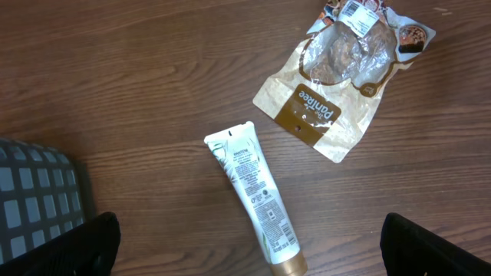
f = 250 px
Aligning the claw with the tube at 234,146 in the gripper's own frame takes 0.018 m to the left and 0.089 m down.
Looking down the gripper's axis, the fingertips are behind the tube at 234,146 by 0.235 m.
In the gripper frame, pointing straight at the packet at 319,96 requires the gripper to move down.
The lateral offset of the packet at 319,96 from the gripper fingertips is 0.103 m to the right.
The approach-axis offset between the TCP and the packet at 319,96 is 0.276 m.
